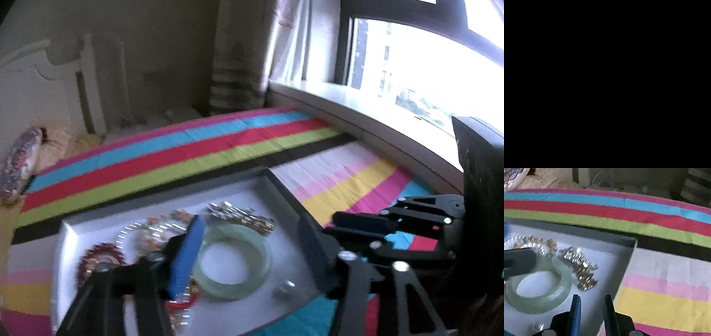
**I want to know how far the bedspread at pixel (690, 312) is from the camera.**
177 millimetres

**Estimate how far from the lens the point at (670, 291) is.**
204 millimetres

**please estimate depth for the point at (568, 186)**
1047 millimetres

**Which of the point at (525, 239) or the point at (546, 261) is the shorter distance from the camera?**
the point at (546, 261)

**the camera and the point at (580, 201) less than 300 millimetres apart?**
no

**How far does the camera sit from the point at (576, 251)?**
226 millimetres

